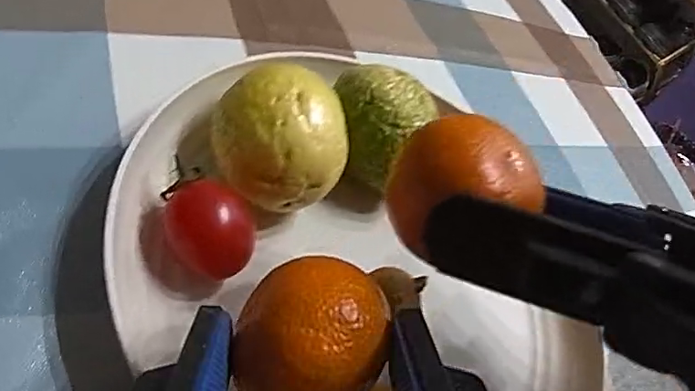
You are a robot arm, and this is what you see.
Looking from the camera, where would a wedge on the green guava @ (381, 124) stop it from drifting sideways into the red tomato @ (210, 227), left or right?
left
In pixel coordinates where y counts downward from the top row, which of the orange @ (311, 339) or the yellow guava @ (279, 136) has the larger y value?
the orange
Panning which way, left or right, would be sensible if you want the red tomato @ (210, 227) centred in the shot?
left
If someone looks at a mirrored copy of this photo, which side, right or left, should they search for the cream plate @ (543, 362)?
left
